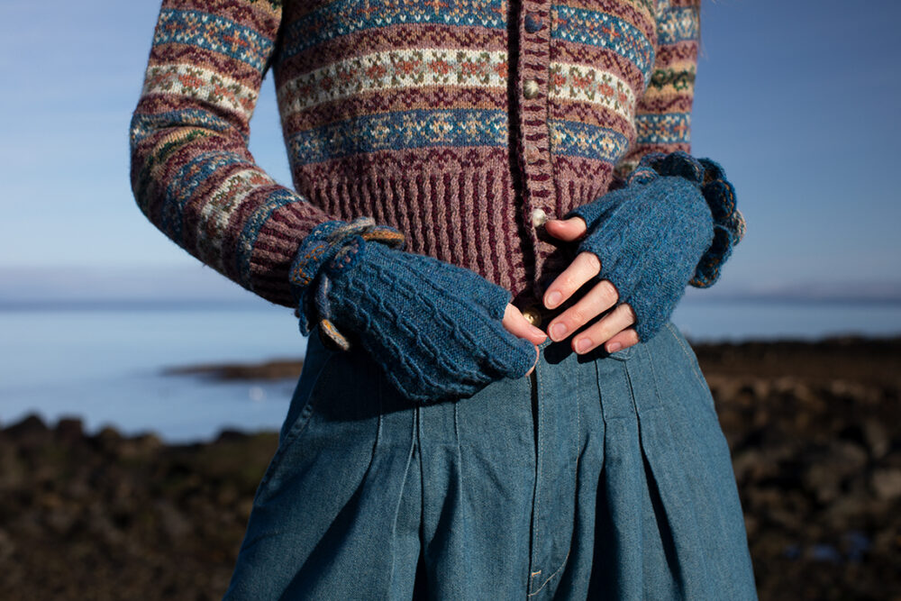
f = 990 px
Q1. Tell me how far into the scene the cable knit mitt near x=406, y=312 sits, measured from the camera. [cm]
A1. 77.0

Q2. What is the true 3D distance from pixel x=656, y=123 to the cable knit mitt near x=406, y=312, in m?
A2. 0.482

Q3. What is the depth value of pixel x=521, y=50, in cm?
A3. 84.3

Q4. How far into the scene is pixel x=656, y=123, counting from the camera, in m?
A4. 1.114

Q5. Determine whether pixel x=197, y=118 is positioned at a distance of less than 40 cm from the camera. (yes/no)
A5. no

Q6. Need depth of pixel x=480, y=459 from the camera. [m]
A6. 0.808

